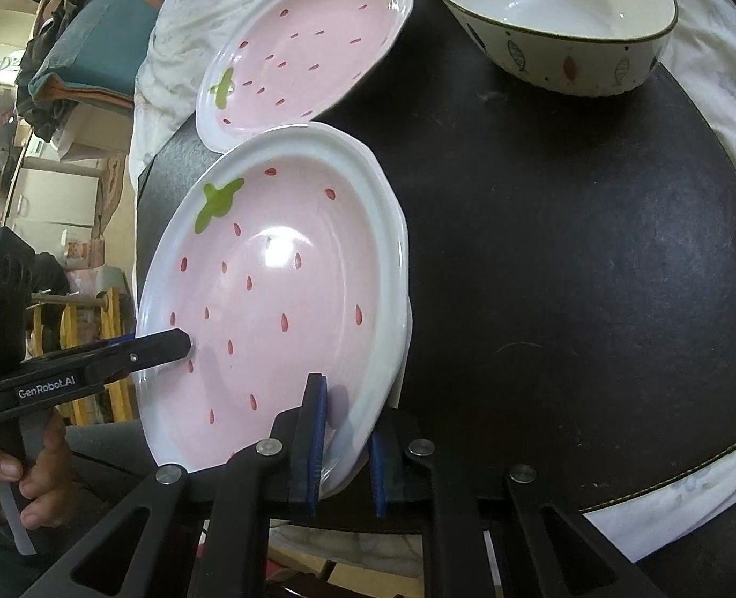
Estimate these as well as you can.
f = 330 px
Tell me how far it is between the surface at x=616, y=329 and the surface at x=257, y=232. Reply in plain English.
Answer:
Between the surface at x=616, y=329 and the surface at x=257, y=232, the distance is 18.4 cm.
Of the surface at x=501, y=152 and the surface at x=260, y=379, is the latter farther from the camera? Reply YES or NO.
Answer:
YES.
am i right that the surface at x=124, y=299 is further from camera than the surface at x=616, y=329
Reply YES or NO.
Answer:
YES.
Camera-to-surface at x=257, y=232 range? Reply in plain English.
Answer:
In camera coordinates, the surface at x=257, y=232 has a depth of 17.4 cm.
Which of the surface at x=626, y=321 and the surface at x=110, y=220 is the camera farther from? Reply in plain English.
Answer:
Seen from the camera, of the surface at x=626, y=321 and the surface at x=110, y=220 the further one is the surface at x=110, y=220.
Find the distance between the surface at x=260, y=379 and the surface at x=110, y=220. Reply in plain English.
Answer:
The vector from the surface at x=260, y=379 to the surface at x=110, y=220 has a length of 234.6 cm.
